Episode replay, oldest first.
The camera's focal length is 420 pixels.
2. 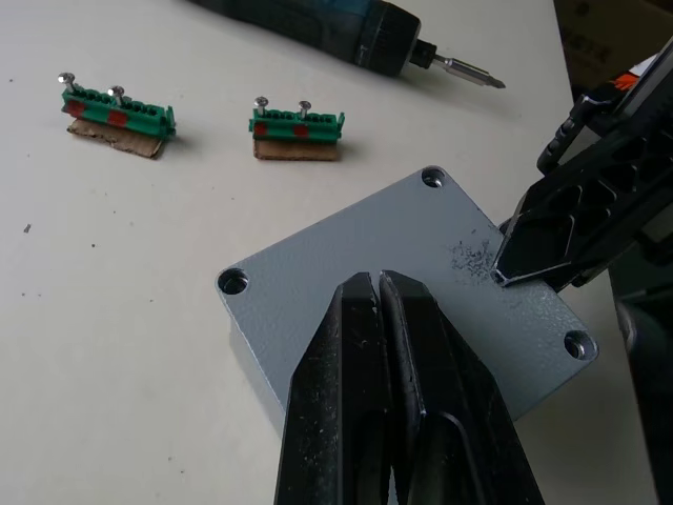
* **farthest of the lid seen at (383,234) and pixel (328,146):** pixel (328,146)
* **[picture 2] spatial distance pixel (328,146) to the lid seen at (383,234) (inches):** 4.4
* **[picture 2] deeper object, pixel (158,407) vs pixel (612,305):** pixel (612,305)
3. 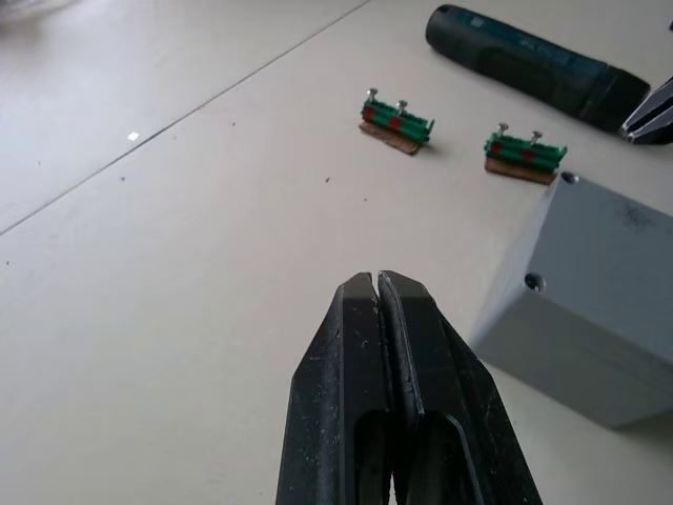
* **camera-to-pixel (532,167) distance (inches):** 10.4
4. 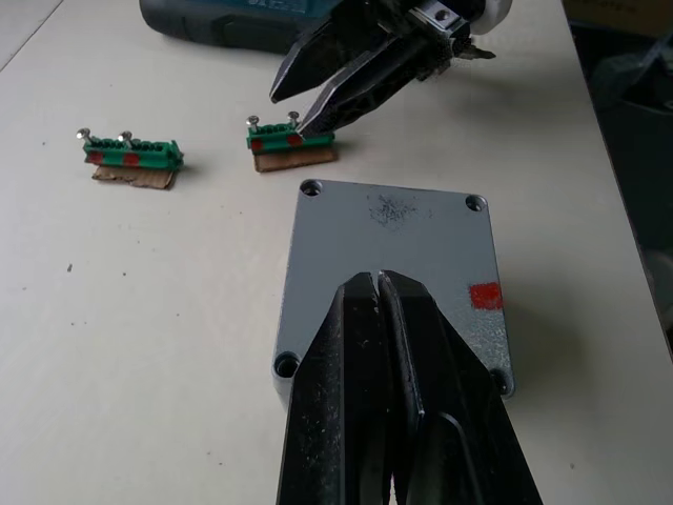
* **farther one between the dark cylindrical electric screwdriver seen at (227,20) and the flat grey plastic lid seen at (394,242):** dark cylindrical electric screwdriver
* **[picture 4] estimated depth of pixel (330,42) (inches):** 8.5
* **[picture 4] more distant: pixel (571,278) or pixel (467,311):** pixel (571,278)
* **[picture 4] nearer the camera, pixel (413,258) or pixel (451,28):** pixel (413,258)
